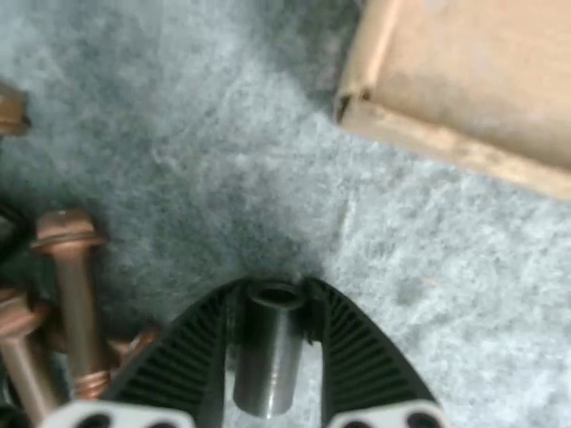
Say which is more distant from the camera: point (369, 330) or point (132, 300).
Answer: point (132, 300)
What's the distance from my viewpoint to the dark sleeve at (268, 352) in centimeters? Just the number.
Answer: 10.5
For this image, determine the depth of point (486, 256). In centimeters, please. Just the number.
Answer: 11.4
Let me know the depth of point (517, 167). In centimeters, please. Just the number.
Answer: 6.8
